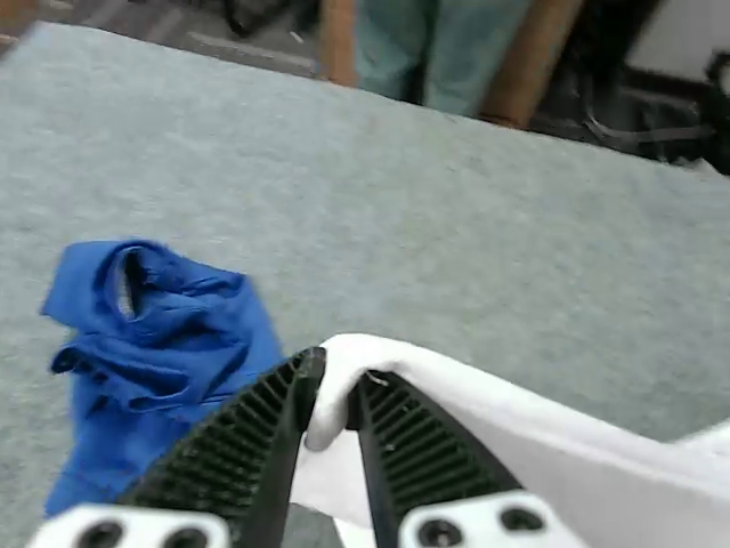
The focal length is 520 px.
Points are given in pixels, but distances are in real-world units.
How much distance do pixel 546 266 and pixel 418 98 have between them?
778 millimetres

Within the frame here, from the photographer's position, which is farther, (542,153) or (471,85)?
(471,85)

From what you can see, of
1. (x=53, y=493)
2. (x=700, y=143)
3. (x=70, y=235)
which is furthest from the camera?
(x=700, y=143)

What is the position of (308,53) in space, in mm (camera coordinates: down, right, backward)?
(-681, -140, -1650)

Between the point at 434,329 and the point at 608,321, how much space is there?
13.9 cm

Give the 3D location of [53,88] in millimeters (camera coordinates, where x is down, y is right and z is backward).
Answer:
(-175, -292, -507)

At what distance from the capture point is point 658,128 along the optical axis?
59.55 inches

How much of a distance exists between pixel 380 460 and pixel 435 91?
1034 millimetres

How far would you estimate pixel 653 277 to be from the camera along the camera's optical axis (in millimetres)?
429

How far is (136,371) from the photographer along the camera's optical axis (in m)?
0.314

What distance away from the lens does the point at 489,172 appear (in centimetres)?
47.6

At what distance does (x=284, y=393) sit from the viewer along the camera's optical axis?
11.4cm

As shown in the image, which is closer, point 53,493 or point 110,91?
point 53,493

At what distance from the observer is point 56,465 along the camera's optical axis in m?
0.339

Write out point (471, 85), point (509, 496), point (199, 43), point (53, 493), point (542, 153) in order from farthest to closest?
point (199, 43)
point (471, 85)
point (542, 153)
point (53, 493)
point (509, 496)

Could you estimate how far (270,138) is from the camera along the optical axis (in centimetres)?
48.5

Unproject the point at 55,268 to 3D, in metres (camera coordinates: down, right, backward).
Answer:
(0.001, -0.233, -0.409)

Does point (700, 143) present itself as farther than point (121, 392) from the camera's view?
Yes

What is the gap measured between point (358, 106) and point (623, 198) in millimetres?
260

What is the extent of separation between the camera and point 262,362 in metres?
0.370

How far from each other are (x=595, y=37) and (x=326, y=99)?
1.355m

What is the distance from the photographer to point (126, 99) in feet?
1.651

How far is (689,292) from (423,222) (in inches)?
8.76
